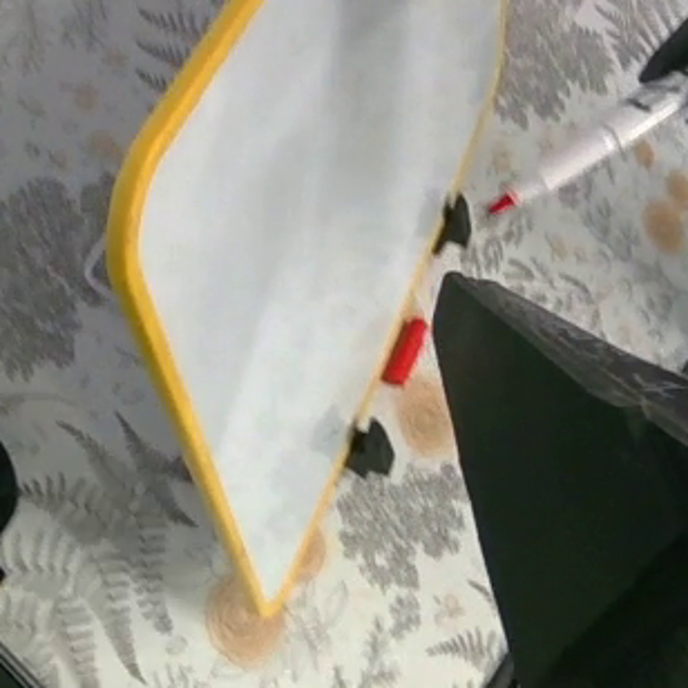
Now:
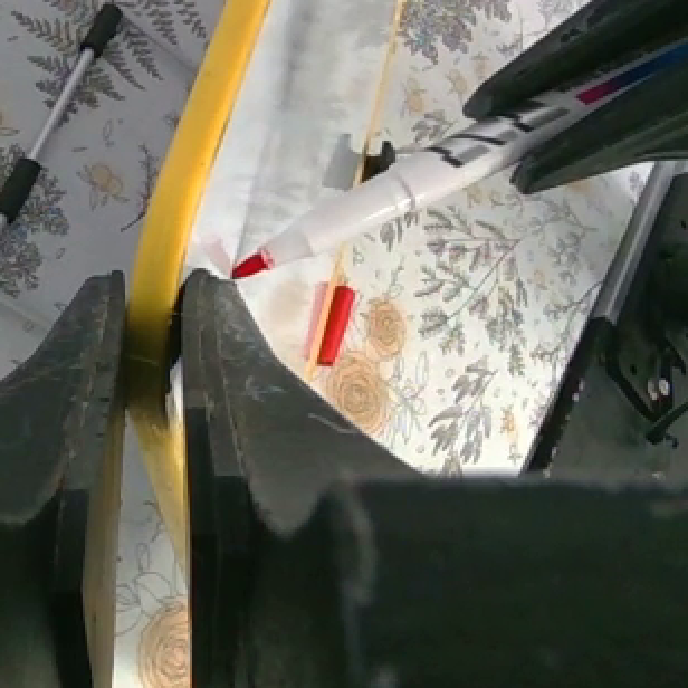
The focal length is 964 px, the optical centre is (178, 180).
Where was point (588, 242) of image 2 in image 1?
[681, 305]
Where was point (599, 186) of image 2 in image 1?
out of view
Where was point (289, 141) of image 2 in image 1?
[293, 142]
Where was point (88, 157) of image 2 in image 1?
hidden
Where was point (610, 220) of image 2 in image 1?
out of view
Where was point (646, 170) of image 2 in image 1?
out of view
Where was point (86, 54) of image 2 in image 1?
hidden
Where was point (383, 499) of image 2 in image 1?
on the gripper
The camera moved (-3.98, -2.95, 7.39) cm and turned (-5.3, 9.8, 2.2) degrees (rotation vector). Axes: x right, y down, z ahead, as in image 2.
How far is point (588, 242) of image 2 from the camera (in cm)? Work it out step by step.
Same point in image 1: (681, 305)
Lens distortion: small
Without the rotation = (681, 305) rotated by (5.3, -9.8, -2.2) degrees = (487, 195)
Disparity in x = 487 - 588 = -101 px
Pixels from centre = 487 - 178 = 309 px
Depth = (focal length * move right - pixels from centre * move ahead) / disparity = (964 * (-3.98) - 309 * 7.39) / (-101) = (-3836.72 - 2283.51) / (-101) = -6120.23 / (-101) = 60.6 cm
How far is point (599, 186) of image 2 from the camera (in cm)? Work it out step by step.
Same point in image 1: out of view, so can't triangulate
Depth by eye ≈ 63.8 cm
